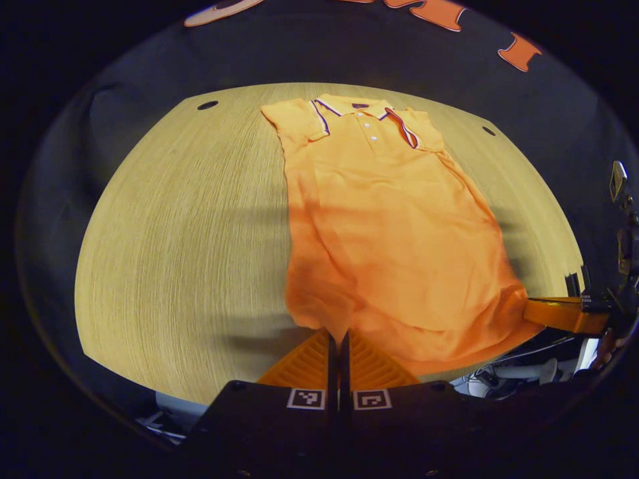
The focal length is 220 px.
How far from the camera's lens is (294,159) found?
0.282 meters

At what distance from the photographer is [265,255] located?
0.213 m

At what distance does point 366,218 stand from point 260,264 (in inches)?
4.96

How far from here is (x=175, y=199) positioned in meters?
0.251

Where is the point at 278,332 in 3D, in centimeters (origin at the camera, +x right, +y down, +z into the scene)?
(-3.9, 9.6, 17.6)

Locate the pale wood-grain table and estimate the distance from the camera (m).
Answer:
(177, 253), 0.211 m

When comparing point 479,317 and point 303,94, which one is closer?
point 479,317

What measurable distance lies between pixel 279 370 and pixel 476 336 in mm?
201

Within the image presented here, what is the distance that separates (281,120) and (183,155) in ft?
0.640

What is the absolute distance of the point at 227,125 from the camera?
0.345 m

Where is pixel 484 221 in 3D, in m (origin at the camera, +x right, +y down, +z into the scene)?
(0.232, -0.032, 0.234)

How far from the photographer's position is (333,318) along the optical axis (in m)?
0.162

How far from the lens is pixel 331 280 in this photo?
192 millimetres

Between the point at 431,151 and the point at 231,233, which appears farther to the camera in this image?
the point at 431,151

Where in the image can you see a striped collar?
(379, 112)

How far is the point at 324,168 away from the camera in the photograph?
272 mm

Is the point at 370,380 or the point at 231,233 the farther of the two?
the point at 231,233

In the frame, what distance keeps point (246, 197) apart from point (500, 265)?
0.341m

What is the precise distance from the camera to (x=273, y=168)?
277 mm
